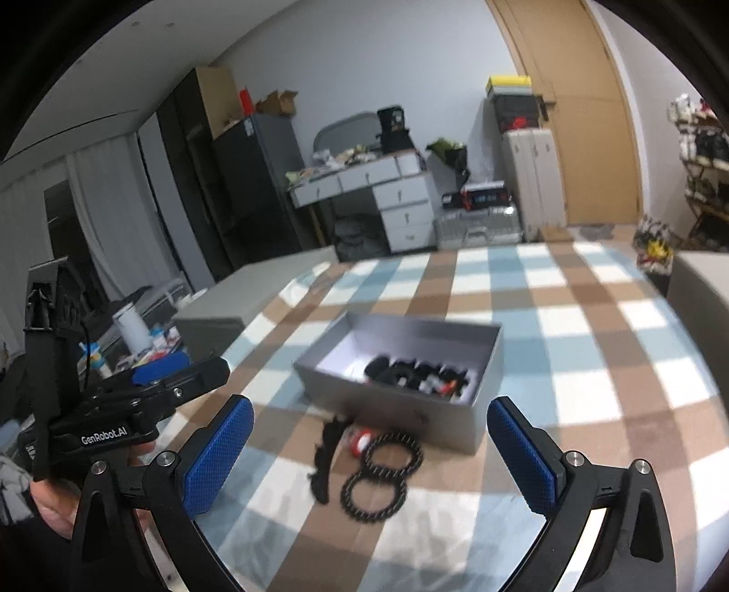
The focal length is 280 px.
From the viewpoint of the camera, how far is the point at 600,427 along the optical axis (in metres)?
0.16

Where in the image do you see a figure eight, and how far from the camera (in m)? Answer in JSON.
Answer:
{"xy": [385, 474], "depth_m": 0.190}

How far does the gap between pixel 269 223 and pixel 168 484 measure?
2.23 m

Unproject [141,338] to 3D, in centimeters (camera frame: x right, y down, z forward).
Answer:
(-99.6, 9.6, 91.1)

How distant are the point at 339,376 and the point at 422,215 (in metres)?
1.62

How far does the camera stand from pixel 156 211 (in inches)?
90.10

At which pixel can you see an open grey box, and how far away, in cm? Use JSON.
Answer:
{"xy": [401, 410], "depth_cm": 20.8}

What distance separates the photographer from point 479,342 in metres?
0.25

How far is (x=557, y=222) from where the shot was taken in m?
1.32

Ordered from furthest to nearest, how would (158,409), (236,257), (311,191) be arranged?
1. (236,257)
2. (311,191)
3. (158,409)

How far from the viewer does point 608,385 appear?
0.624 feet

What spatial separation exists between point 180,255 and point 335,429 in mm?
3294

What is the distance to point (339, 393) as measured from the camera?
248 millimetres

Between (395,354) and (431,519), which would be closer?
(431,519)

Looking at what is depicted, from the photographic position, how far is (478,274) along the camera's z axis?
46.2 cm

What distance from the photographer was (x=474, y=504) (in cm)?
15.7

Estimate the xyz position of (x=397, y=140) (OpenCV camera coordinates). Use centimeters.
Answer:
(15.9, -108.5, 148.9)

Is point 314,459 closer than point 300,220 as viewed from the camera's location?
Yes

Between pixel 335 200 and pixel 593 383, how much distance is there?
2.30m

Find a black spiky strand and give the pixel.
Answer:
(325, 459)
